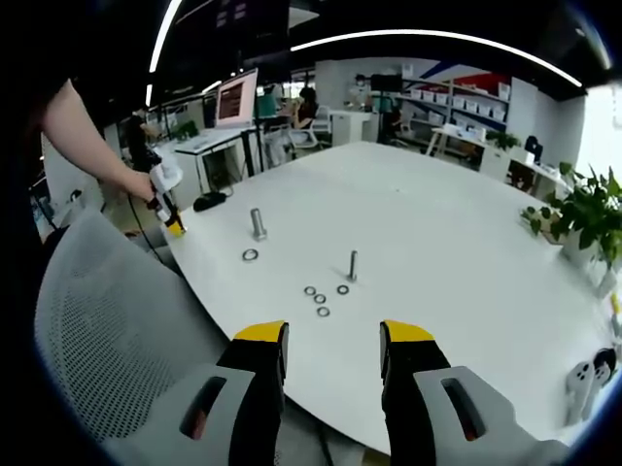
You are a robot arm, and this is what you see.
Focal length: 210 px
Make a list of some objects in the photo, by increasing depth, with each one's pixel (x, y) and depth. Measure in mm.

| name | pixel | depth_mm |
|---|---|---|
| metal bolt | [352, 276] | 323 |
| metal ring | [251, 254] | 379 |
| white office desk | [334, 244] | 401 |
| metal bolt | [259, 232] | 407 |
| black computer mouse | [206, 201] | 529 |
| computer monitor | [235, 103] | 679 |
| white storage bin | [459, 102] | 3262 |
| white storage bin | [441, 98] | 3499 |

